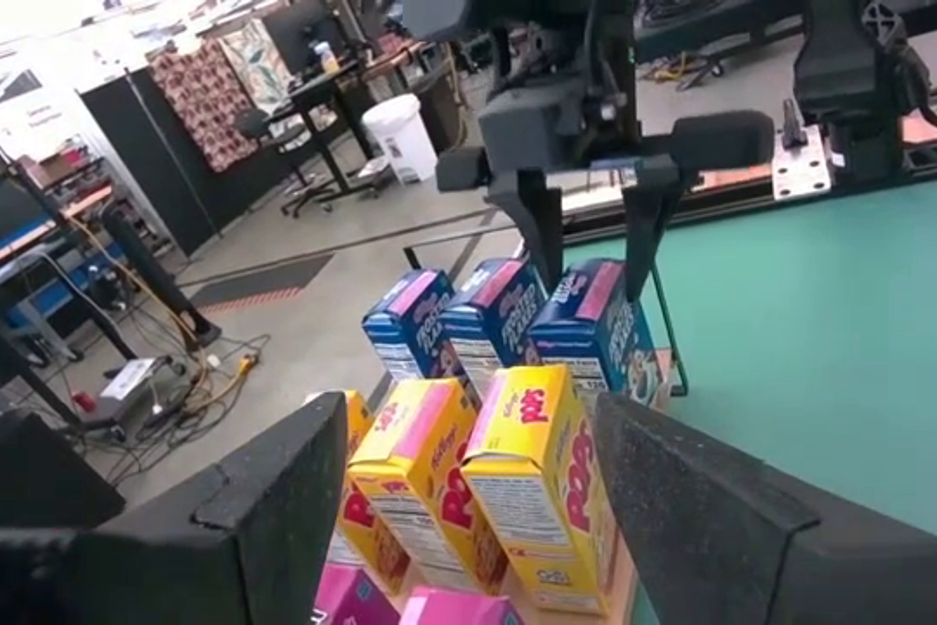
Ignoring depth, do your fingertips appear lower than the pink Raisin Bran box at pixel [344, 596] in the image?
No
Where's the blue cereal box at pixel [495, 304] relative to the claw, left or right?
Right
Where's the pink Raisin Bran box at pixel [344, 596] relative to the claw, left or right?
Left
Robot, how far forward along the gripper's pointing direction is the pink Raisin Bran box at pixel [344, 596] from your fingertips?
8.5 centimetres
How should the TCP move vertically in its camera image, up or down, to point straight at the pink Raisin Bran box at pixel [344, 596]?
Down
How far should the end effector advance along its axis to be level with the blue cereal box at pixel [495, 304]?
26.5 centimetres
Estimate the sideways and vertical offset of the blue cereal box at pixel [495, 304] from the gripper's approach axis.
Right: 3.9 centimetres, down: 6.6 centimetres
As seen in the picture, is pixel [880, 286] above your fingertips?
Yes
